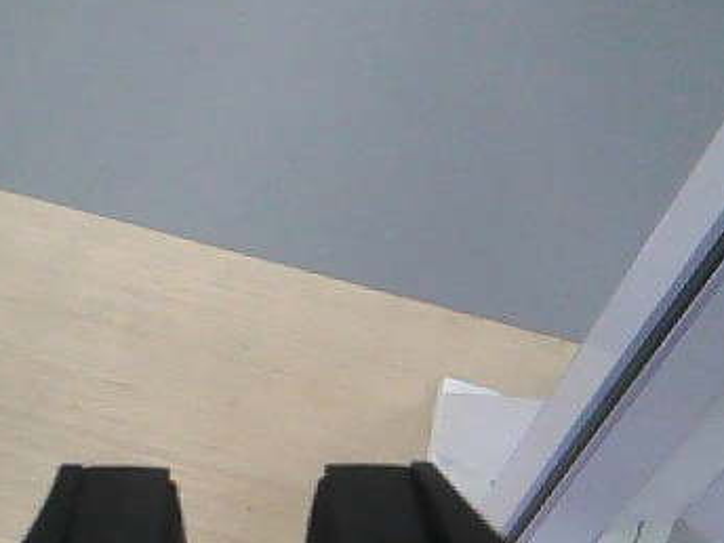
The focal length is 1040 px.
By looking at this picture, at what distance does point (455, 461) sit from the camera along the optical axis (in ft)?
3.898

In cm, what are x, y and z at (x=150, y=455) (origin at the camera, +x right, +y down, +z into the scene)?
(-23.4, 20.6, 115.5)

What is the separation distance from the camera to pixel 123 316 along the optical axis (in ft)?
4.181

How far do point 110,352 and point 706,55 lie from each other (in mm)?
1201

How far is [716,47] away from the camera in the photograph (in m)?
1.912

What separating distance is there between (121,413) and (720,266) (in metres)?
0.889

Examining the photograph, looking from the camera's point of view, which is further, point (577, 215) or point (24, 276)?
point (577, 215)

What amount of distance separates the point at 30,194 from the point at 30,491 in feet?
1.467

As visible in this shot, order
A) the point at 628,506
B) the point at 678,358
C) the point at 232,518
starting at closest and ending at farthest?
the point at 678,358, the point at 628,506, the point at 232,518

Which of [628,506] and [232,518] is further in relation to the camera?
[232,518]

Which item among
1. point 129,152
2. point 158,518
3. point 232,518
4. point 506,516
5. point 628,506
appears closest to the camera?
point 158,518

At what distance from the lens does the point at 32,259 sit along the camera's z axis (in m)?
1.298

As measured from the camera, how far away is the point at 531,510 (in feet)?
2.021

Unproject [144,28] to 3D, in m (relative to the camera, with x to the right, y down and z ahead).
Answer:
(-0.347, -0.391, 1.653)

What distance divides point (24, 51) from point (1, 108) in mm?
135

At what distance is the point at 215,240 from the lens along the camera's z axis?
4.577 ft

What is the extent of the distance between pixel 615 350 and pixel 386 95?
1.189 meters

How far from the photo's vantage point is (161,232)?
4.542 feet

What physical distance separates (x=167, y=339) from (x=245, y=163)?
1.126ft

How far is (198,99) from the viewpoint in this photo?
156.8cm

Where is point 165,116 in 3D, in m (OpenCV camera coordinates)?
(-0.289, -0.230, 1.530)

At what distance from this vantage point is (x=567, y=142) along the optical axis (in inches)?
65.89

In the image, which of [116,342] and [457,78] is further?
[457,78]
